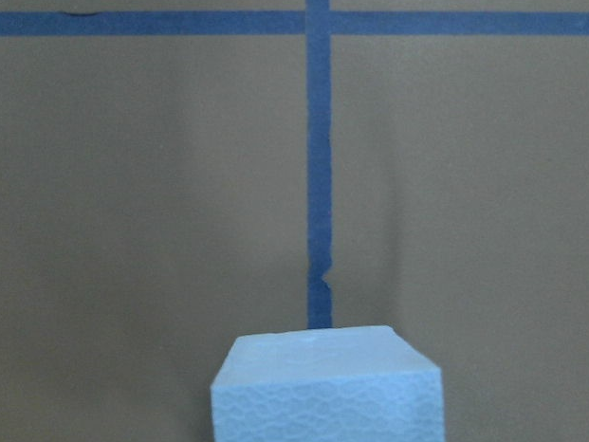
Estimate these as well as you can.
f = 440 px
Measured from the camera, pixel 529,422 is 0.17 meters away.
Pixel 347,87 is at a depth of 0.18 meters.
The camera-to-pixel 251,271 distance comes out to 0.17 meters.
